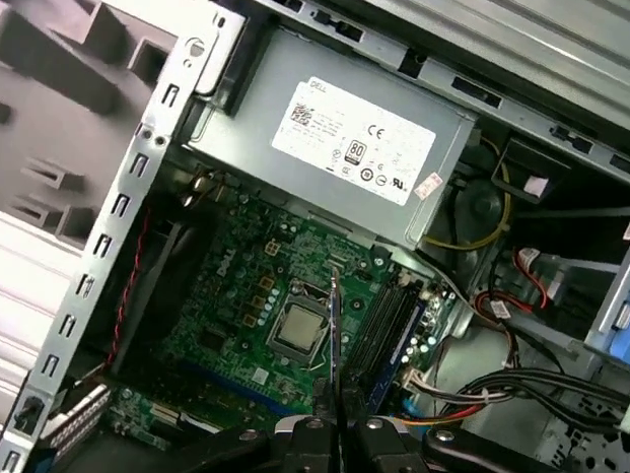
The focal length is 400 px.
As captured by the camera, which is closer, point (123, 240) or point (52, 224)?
point (123, 240)

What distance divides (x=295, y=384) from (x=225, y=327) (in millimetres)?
81

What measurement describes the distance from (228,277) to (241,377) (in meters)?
0.091

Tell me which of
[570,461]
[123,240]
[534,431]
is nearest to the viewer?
[123,240]

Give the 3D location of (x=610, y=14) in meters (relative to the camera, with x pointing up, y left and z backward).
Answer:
(0.102, -0.136, -0.185)

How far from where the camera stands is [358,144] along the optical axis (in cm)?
21.3

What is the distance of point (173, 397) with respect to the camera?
298mm

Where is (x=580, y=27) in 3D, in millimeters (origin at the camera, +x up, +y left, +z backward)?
(97, -124, -186)

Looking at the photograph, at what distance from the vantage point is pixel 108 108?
0.357 metres

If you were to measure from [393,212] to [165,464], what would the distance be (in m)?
0.160

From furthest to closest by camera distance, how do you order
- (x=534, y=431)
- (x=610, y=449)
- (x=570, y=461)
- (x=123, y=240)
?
(x=534, y=431)
(x=570, y=461)
(x=610, y=449)
(x=123, y=240)

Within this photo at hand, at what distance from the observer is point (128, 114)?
359 mm

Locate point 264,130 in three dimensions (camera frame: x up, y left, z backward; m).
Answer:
(0.056, 0.027, -0.212)

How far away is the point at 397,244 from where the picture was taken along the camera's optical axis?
0.722 ft

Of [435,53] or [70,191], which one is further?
[70,191]

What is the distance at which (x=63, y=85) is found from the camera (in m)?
0.295

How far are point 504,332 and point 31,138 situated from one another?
0.466m

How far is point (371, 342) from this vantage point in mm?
355

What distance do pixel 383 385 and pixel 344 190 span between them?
19.7 cm

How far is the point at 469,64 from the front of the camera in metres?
0.197

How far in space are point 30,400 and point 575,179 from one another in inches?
12.78

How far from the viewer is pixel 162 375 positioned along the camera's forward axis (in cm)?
32.0

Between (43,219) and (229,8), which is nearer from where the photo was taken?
(229,8)
